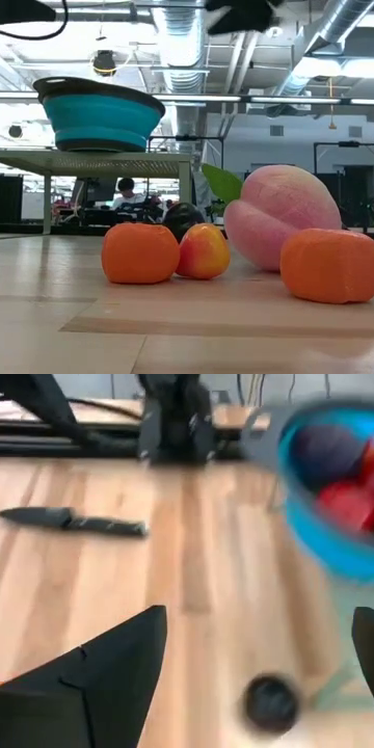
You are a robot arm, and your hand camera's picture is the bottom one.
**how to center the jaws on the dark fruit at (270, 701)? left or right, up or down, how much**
1.0 in to the right, then 6.8 in down.

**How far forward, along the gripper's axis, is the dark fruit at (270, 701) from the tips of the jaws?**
6.0 in.

